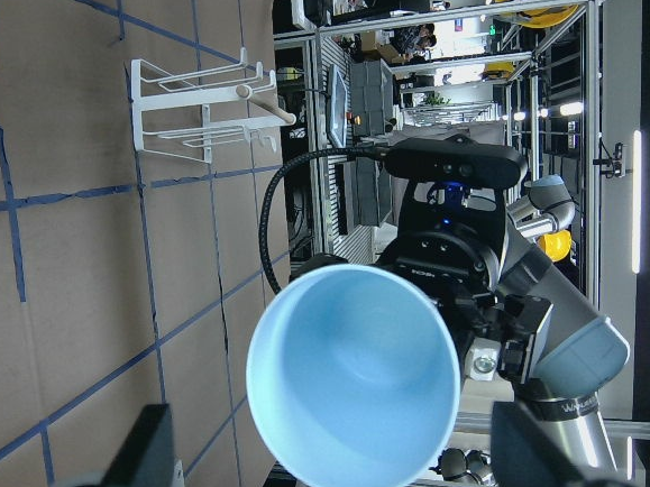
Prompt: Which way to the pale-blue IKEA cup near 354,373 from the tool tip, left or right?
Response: I'm going with right.

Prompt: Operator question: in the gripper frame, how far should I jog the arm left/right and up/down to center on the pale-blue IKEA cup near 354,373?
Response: The gripper should go 1.6 cm to the right and 2.2 cm down.

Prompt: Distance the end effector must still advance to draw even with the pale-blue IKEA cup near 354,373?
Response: 8.3 cm.

